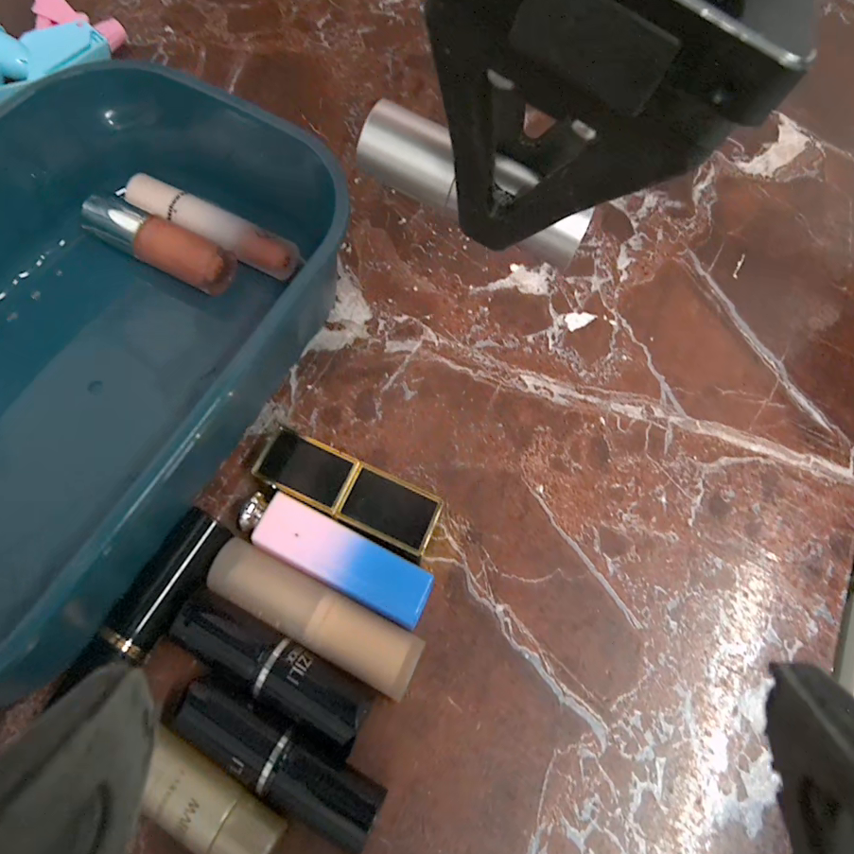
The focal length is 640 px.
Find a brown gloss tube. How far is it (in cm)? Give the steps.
Location: (139, 234)
Edge pixels: (83, 205), (231, 278)
Size in the image = sqrt((231 - 83)^2 + (278 - 205)^2) = 165 px
True size: about 8.0 cm
Distance = focal length * true size / size in the image = 640 * 8.0 / 165 = 31.0 cm
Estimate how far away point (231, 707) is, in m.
0.216
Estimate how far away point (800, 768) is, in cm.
8.6
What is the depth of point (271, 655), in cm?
22.4
